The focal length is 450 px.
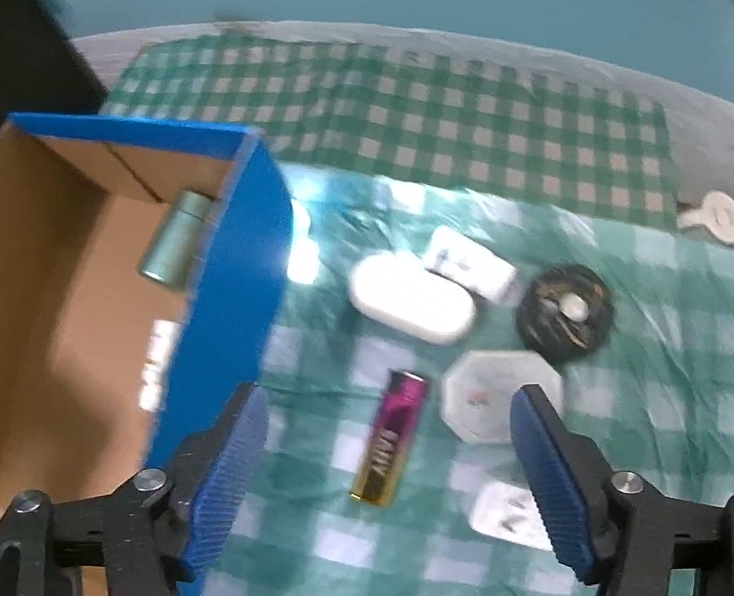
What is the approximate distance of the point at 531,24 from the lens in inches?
24.64

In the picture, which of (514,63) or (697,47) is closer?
(697,47)

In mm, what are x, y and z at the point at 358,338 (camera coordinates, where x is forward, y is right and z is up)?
(275, -5, -25)

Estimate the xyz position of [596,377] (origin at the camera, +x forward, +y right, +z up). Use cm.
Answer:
(25.1, 14.2, -5.1)

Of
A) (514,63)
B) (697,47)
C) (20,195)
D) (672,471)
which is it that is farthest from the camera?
(514,63)

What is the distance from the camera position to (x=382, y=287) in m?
0.26

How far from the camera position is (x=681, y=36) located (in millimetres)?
515

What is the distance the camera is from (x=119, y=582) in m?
0.05

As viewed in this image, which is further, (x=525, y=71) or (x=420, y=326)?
(x=525, y=71)

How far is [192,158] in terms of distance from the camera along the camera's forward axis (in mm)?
230

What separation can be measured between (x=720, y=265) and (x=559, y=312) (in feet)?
0.51

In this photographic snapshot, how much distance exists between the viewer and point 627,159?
648 mm

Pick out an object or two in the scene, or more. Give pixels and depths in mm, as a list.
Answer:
- pink tube [393,437]: 246 mm
- worktop [661,463]: 228 mm

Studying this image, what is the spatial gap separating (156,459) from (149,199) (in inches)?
8.71

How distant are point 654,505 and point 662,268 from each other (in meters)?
0.26

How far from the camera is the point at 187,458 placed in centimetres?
8.4

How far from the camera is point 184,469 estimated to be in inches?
3.18

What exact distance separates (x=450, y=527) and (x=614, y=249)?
20.9cm
